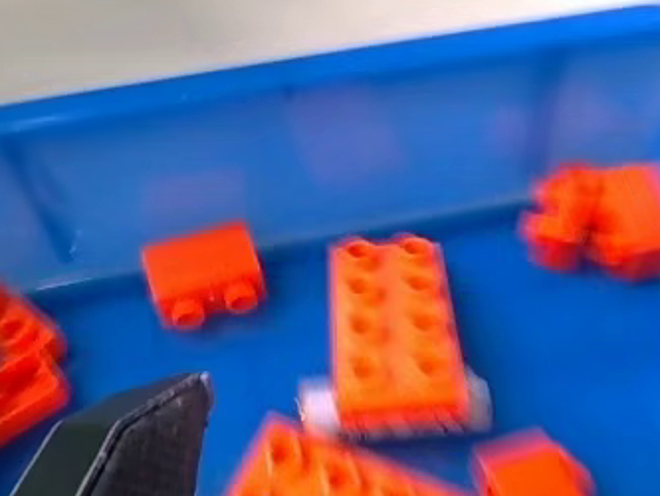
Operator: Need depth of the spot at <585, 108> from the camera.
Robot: 23.1 cm
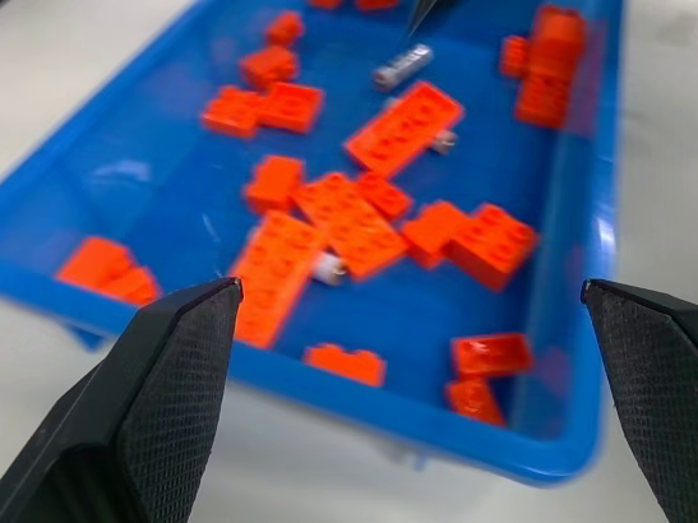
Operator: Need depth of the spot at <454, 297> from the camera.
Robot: 23.5 cm
